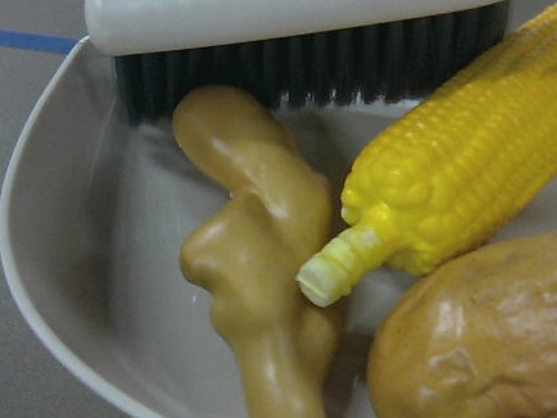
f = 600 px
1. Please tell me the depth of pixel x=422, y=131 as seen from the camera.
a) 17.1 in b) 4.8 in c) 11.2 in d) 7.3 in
d
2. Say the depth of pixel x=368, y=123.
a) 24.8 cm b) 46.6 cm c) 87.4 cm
a
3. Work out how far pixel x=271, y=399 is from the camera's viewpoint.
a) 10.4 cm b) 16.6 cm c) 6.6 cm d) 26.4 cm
b
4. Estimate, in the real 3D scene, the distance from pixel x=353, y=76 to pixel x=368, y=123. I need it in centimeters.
3.2 cm.
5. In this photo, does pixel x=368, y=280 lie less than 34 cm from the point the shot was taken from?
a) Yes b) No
a
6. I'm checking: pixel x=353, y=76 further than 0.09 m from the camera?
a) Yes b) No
a
